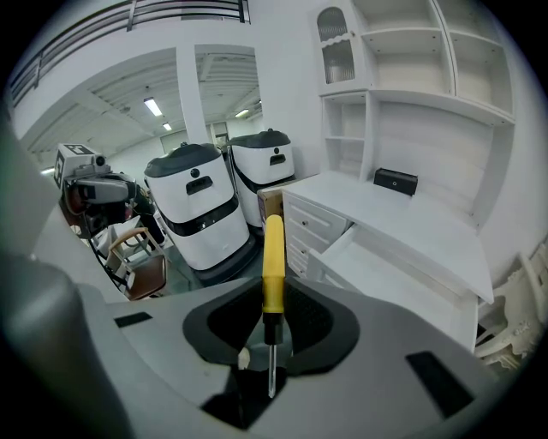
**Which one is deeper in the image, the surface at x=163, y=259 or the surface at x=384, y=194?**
the surface at x=163, y=259

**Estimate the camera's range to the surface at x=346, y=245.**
0.445 m

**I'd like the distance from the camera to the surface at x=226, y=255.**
0.937 m

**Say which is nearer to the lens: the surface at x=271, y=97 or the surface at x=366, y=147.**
the surface at x=366, y=147

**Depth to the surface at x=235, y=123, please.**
3.895 m

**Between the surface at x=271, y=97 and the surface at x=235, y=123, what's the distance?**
3.652 m

